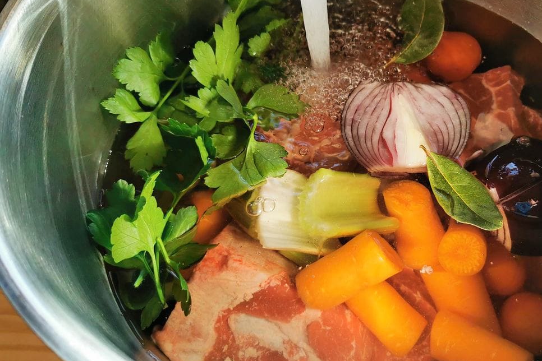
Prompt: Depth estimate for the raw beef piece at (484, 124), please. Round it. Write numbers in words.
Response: thirty-six centimetres

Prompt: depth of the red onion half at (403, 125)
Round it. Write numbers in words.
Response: thirty-four centimetres

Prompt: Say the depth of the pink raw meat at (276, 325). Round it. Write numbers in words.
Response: thirty-two centimetres

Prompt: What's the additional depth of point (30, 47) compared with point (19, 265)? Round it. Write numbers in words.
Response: four centimetres

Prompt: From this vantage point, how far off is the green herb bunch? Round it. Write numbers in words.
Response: thirty-three centimetres

